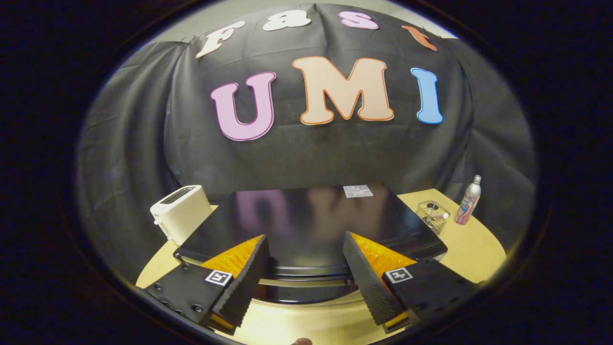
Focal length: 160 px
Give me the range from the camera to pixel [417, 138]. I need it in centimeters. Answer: 53.4 centimeters.
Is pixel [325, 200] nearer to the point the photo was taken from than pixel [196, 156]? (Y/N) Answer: Y.
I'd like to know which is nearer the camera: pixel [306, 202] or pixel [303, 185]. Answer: Pixel [306, 202].
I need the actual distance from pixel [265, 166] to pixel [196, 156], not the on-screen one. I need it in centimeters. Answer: 36.3 centimeters.
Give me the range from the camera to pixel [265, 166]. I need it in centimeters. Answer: 60.1 centimeters.
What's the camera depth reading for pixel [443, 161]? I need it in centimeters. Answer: 57.1 centimeters.
